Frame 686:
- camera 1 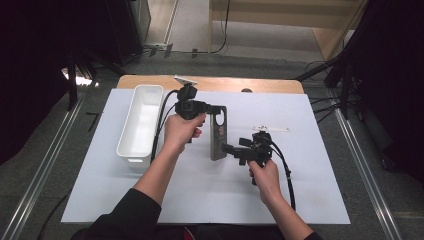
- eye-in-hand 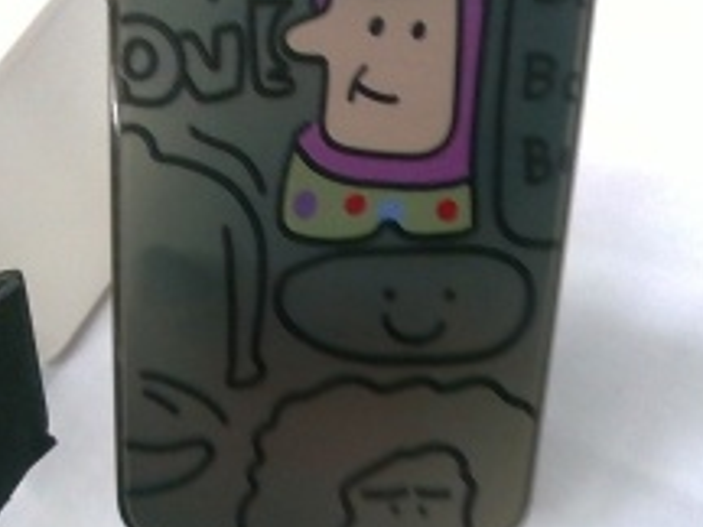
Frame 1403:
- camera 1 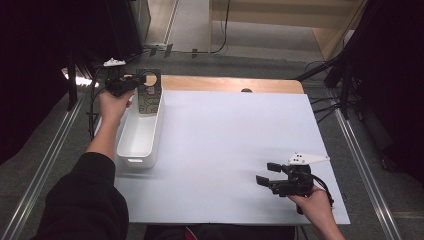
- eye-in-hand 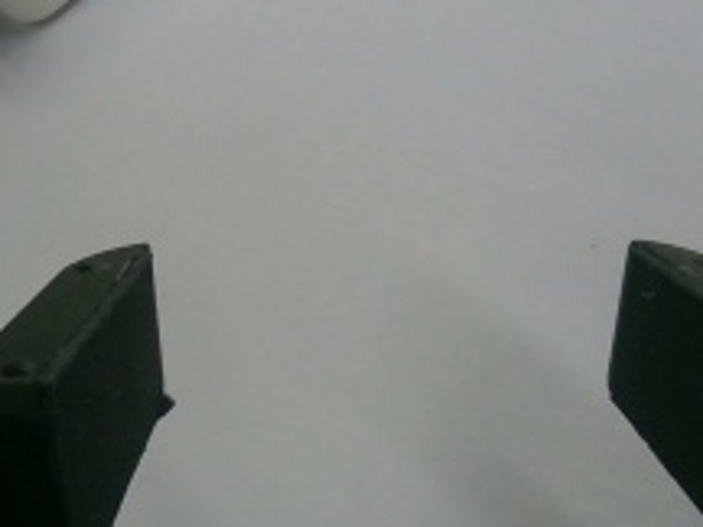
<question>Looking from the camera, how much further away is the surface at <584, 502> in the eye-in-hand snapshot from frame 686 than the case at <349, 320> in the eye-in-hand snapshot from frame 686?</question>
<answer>By about 3.0 cm.</answer>
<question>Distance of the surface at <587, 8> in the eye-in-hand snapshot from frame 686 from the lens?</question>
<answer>Approximately 11.6 cm.</answer>
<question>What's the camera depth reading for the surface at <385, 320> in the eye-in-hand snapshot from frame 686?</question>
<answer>Estimated at 12.2 cm.</answer>
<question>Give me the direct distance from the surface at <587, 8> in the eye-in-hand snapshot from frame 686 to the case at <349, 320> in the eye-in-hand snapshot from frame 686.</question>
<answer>About 6.4 cm, straight-line.</answer>
